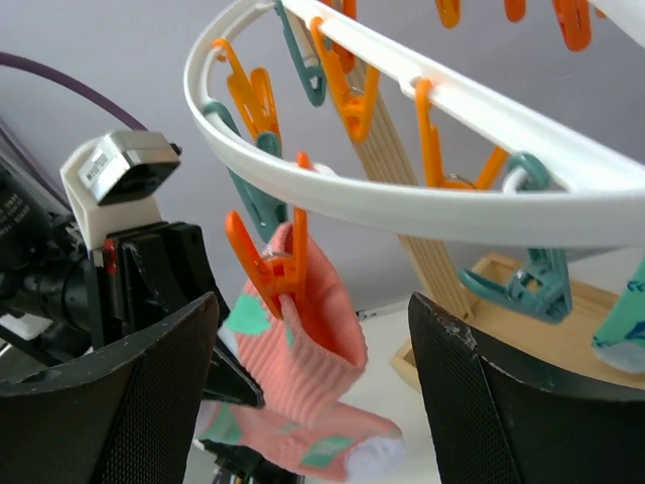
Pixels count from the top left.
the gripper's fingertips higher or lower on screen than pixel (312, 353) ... higher
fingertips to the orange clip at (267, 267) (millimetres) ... 22
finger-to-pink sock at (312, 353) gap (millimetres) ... 28
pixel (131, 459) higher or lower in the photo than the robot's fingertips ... lower
